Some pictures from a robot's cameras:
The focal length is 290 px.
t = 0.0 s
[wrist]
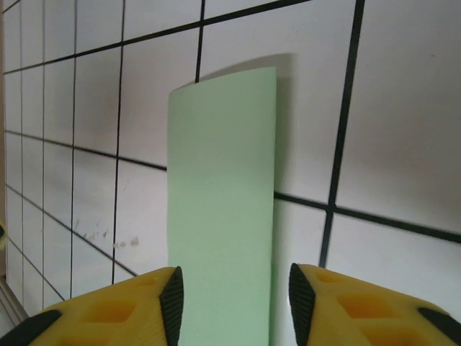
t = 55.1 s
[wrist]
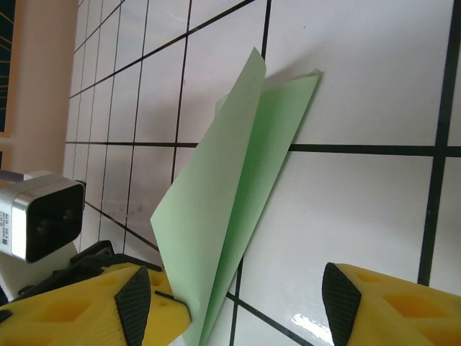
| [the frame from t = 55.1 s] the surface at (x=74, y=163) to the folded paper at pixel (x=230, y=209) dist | 0.508 m. |
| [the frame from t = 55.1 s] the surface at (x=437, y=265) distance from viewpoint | 0.104 m. |
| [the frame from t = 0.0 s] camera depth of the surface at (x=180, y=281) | 0.091 m. |
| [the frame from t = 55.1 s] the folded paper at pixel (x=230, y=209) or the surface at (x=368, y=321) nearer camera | The surface at (x=368, y=321). |
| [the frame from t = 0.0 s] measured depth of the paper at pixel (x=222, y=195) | 0.180 m. |
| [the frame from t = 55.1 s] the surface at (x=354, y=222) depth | 0.129 m. |
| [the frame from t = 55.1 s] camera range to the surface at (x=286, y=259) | 0.157 m. |
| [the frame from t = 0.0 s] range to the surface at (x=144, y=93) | 0.229 m. |
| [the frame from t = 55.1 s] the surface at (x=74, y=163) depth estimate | 0.560 m. |
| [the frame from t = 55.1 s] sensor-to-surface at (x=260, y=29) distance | 0.182 m. |
